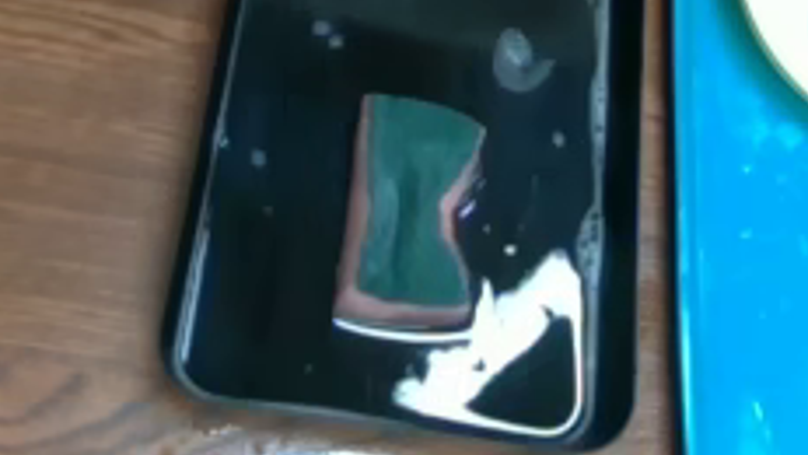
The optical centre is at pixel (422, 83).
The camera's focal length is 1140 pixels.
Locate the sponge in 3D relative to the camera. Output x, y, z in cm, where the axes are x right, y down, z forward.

(-0.7, 8.1, 47.2)

